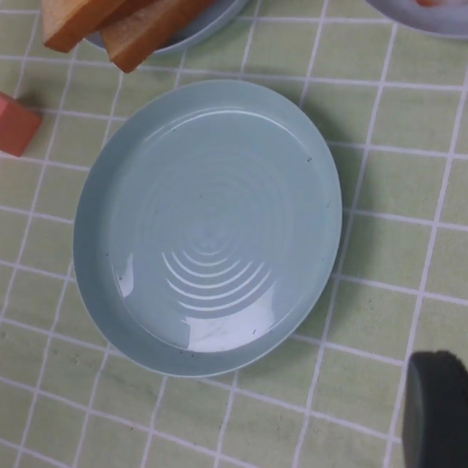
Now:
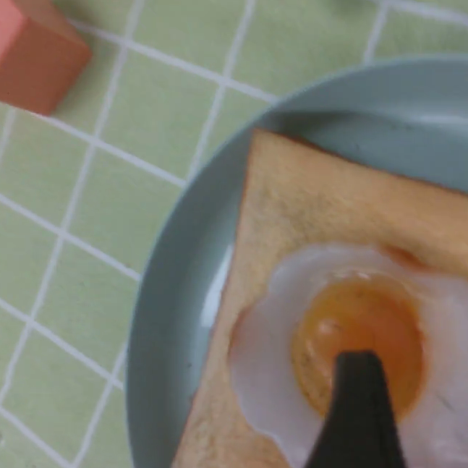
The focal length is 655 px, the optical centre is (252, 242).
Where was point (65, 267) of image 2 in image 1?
[36, 233]
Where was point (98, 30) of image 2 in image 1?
[45, 109]
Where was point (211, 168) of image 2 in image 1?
[107, 153]
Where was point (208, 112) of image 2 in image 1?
[104, 135]
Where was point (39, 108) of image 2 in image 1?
[14, 151]
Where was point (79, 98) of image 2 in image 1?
[36, 143]
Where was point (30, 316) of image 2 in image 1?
[18, 265]
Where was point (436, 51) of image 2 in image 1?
[202, 87]
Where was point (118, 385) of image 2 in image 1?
[72, 284]
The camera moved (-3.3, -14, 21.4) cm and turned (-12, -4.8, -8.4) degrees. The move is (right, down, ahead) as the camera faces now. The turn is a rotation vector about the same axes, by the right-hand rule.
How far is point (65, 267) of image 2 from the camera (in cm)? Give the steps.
Match in image 1: (36, 233)
Lens distortion: small
With the camera's turn undone = (36, 233) rotated by (12, 4.8, 8.4) degrees = (104, 68)
Parallax in y = 68 - 267 = -199 px
Pixels from centre = 68 - 242 = -174 px
Depth = (focal length * move down - pixels from centre * move ahead) / parallax = (655 * (-14) - (-174) * 21.4) / (-199) = (-9170 - (-3723.6)) / (-199) = -5446.4 / (-199) = 27.4 cm
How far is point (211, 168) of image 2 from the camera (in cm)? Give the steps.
Match in image 1: (107, 153)
Lens distortion: small
With the camera's turn undone = (107, 153) rotated by (12, 4.8, 8.4) degrees = (183, -8)
Parallax in y = -8 - 168 = -176 px
Pixels from centre = -8 - 242 = -250 px
Depth = (focal length * move down - pixels from centre * move ahead) / parallax = (655 * (-14) - (-250) * 21.4) / (-176) = (-9170 - (-5350)) / (-176) = -3820 / (-176) = 21.7 cm
